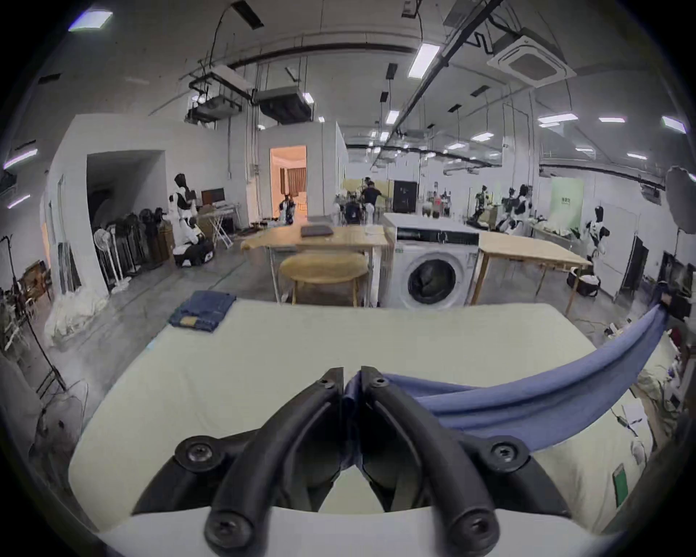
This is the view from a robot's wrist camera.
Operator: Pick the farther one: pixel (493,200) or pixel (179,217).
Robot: Pixel (493,200).
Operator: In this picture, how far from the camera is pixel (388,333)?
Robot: Approximately 0.72 m.
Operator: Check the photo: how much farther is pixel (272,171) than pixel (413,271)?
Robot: Pixel (272,171) sits 4.09 m further back.
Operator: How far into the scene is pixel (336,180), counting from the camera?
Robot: The camera is 5.58 m from pixel (336,180).
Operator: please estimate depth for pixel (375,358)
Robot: Its depth is about 0.61 m.
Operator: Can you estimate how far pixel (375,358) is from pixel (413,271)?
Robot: It comes to 0.81 m.
